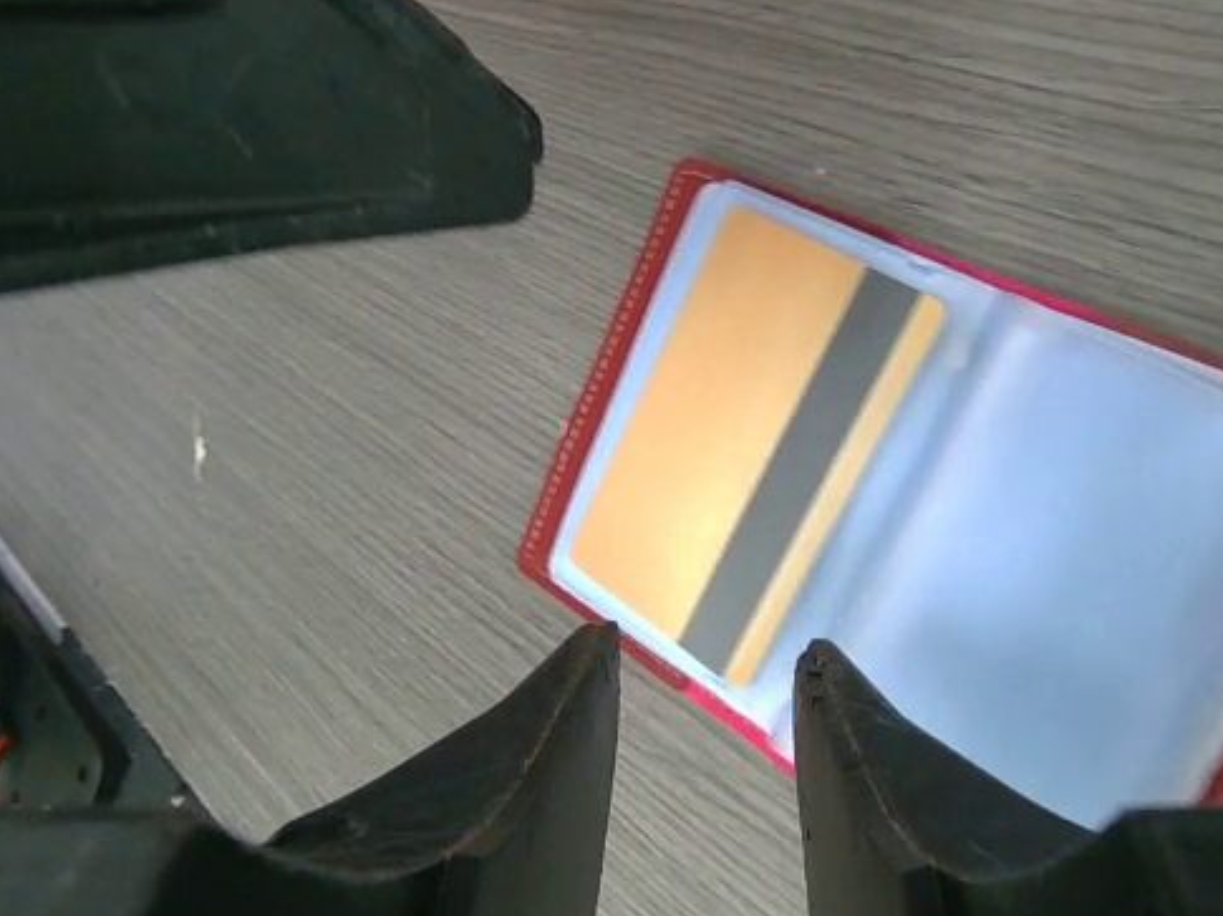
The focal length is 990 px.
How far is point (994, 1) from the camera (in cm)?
18.3
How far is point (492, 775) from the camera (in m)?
0.090
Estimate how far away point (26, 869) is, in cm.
3.3
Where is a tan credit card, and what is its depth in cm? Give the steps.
Location: (798, 346)
Edge pixels: (656, 626), (842, 253)
Apparent size = sqrt((842 - 656)**2 + (626 - 253)**2) = 417 px
Real size ~ 8.4 cm
Depth = focal length * real size / apparent size = 990 * 8.4 / 417 = 19.9 cm
